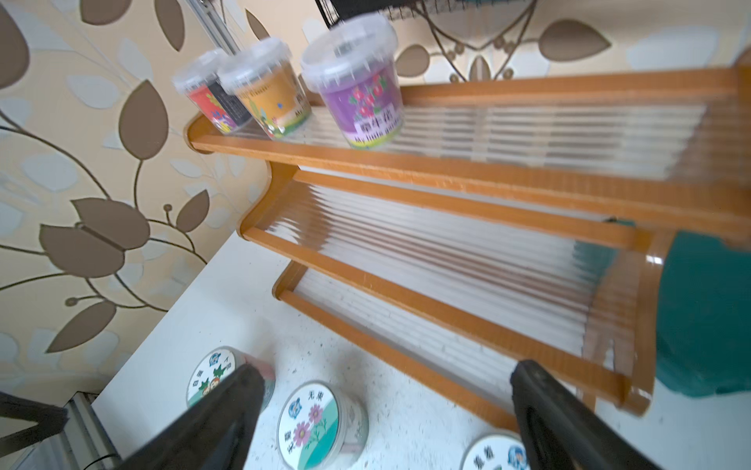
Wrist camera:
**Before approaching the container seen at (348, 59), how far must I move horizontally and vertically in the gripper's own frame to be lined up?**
2.2cm to the left, 10.3cm up.

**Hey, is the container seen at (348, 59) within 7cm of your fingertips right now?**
No.

